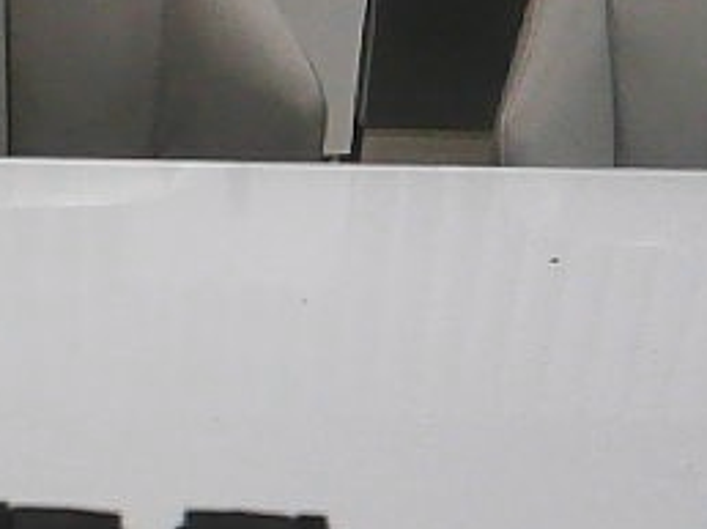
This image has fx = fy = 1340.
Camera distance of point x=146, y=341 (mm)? 632 millimetres
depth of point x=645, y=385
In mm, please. 642 millimetres
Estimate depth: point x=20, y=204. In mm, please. 815 millimetres
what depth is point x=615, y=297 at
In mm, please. 754 millimetres
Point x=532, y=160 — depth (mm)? 1046 millimetres
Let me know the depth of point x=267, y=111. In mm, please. 1090 millimetres
